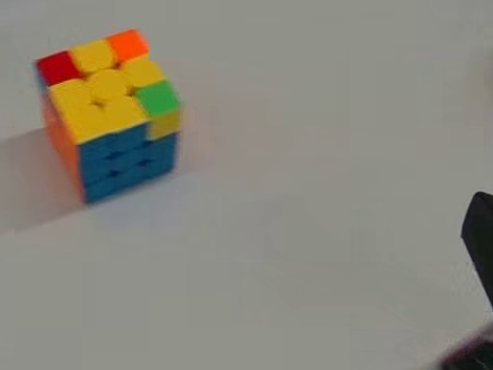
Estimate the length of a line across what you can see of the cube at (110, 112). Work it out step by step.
Real size ≈ 7.5 cm
Edges: (84, 44), (138, 182)
Size in pixels = √((138 - 84)² + (182 - 44)²) = 148 px
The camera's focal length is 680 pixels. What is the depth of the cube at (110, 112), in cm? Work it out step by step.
Distance from the camera = focal length · real size / size in pixels = 680 · 7.5 / 148 = 34.5 cm
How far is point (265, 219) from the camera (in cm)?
36.2
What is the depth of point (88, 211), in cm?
36.1
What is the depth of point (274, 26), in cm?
42.4
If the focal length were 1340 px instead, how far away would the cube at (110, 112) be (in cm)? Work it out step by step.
Distance from the camera = focal length · real size / size in pixels = 1340 · 7.5 / 148 = 67.9 cm
